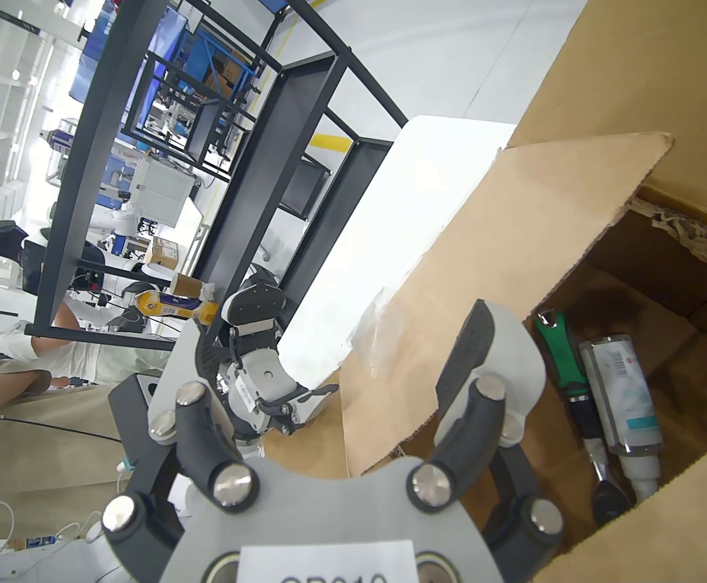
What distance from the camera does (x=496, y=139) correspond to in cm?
35.3

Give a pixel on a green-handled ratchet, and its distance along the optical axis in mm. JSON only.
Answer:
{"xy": [568, 374], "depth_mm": 235}

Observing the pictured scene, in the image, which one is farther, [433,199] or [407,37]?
[407,37]

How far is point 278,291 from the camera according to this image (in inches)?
10.70

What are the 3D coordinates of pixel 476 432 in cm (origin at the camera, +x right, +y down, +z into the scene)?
(3.5, 3.3, 6.9)

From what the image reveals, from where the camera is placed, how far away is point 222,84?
3.146 m

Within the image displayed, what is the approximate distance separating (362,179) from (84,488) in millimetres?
1080

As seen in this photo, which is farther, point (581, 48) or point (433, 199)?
point (433, 199)

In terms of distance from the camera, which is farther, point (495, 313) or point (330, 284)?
point (330, 284)

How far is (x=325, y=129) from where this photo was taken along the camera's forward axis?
5.902 feet

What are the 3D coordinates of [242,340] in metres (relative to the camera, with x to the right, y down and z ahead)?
(-0.095, 0.038, 0.262)

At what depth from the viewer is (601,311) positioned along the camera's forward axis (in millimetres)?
243

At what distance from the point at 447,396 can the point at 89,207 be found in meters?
0.876

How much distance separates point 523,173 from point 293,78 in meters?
0.846

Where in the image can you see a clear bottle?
(620, 386)

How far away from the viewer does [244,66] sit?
120.92 inches

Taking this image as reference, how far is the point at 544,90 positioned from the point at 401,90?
1.627m

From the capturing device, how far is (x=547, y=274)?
0.116 m

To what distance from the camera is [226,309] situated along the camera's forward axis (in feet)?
0.796
